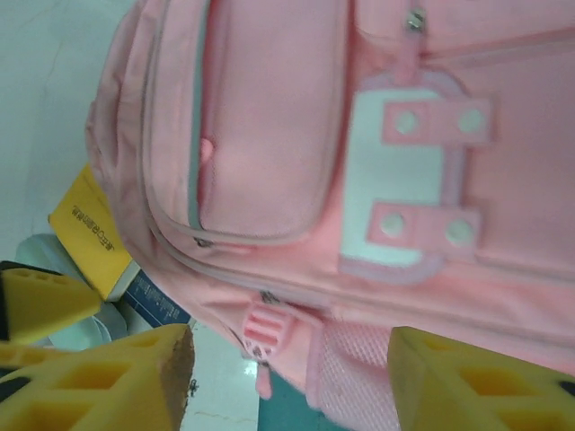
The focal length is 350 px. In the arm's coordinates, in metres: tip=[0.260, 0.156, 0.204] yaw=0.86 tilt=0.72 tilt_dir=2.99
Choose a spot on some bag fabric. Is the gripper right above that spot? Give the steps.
Bag fabric: at (328, 172)
Going straight down, the gripper lands at: (377, 299)
Gap right in the picture ≈ -0.026 m
Gap up in the picture ≈ 0.074 m
Picture right, in the arm's axes = (cos(yaw), sin(yaw)) = (cos(0.86), sin(0.86)) = (0.652, 0.758)
Picture up, in the arm's axes = (-sin(yaw), cos(yaw)) = (-0.758, 0.652)
Move = gap right · picture right + gap up · picture up = -0.026 · (0.652, 0.758) + 0.074 · (-0.758, 0.652) = (-0.073, 0.029) m
Goal = tip + move = (0.260, 0.156) + (-0.073, 0.029) = (0.187, 0.185) m
Length of the move = √((-0.073)² + 0.029²) = 0.079 m
Lined up (within 0.02 m)? 0.079 ≥ 0.02, so no
